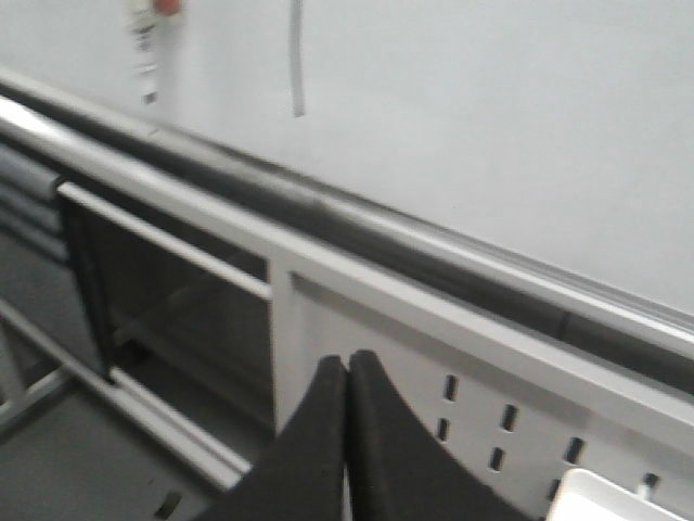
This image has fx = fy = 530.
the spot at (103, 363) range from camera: 703 mm
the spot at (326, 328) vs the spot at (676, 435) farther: the spot at (326, 328)
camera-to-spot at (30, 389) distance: 1157 mm
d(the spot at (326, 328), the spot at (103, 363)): 446 mm
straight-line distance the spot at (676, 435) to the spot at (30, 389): 1257 mm
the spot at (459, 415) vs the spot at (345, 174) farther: the spot at (459, 415)
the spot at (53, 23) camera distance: 419 mm
